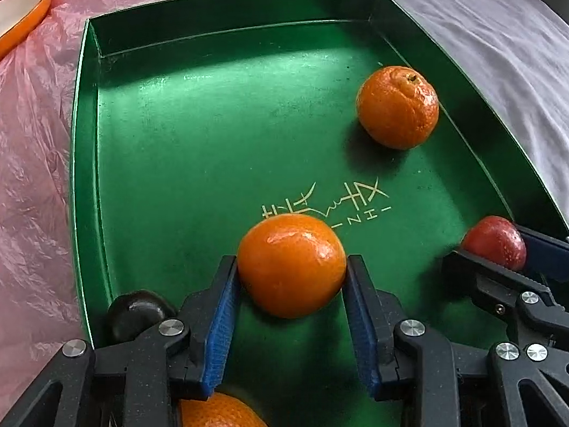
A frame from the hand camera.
**Question:** How wide does the orange at (291,259) measure? Use a full sentence.
**Answer:** The physical width of the orange at (291,259) comes out to 35 millimetres.

**Question:** Tell me the distance from the camera to the orange at (291,259). Use a full sentence.
**Answer:** The orange at (291,259) appears at a camera distance of 100 millimetres.

**Question:** If I drew a straight line from the green tray at (213,118) to the pink plastic sheet at (4,177), how long would it be? Use a full sentence.
**Answer:** Measured point to point, the green tray at (213,118) and the pink plastic sheet at (4,177) are 126 millimetres apart.

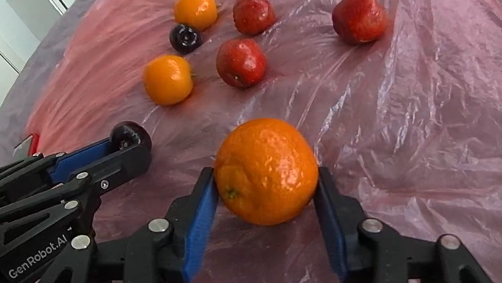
**Question:** How wide does the small red fruit at (242,63) measure? Use a full sentence.
**Answer:** The physical width of the small red fruit at (242,63) comes out to 32 millimetres.

**Question:** Tell me the distance from the camera to the orange at (266,173). Use a full sentence.
**Answer:** The orange at (266,173) appears at a camera distance of 98 millimetres.

**Question:** If I drew a straight line from the pink plastic sheet at (432,123) to the small red fruit at (242,63), how long would it be? Use a full sentence.
**Answer:** Measured point to point, the pink plastic sheet at (432,123) and the small red fruit at (242,63) are 114 millimetres apart.

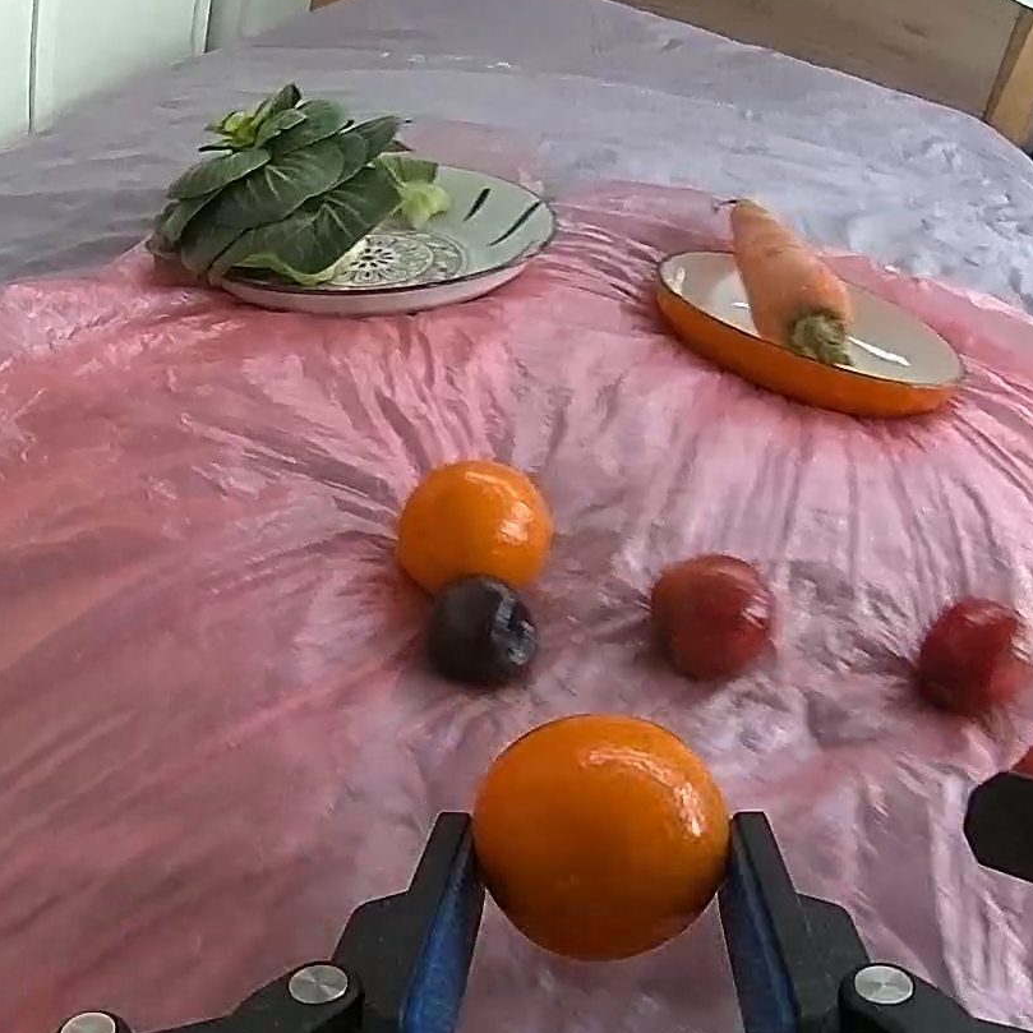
**Question:** Tell me the distance from the camera to the pink plastic sheet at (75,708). Use a full sentence.
**Answer:** The pink plastic sheet appears at a camera distance of 143 millimetres.

**Question:** If I drew a straight line from the pink plastic sheet at (75,708) to the orange at (600,829), how long would it be? Use a full sentence.
**Answer:** Measured point to point, the pink plastic sheet at (75,708) and the orange at (600,829) are 121 millimetres apart.

